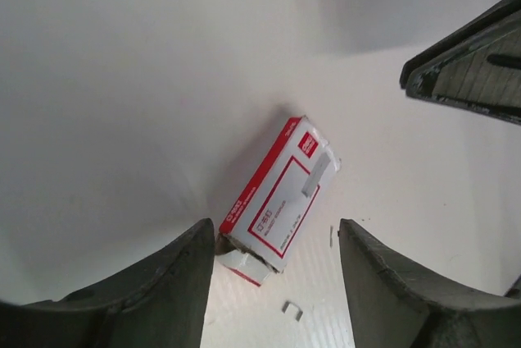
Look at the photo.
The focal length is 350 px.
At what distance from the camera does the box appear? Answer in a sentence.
In this image, the depth of the box is roughly 0.173 m.
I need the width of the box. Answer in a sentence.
The width across the box works out to 0.033 m.
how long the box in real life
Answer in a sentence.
The length of the box is about 0.080 m.
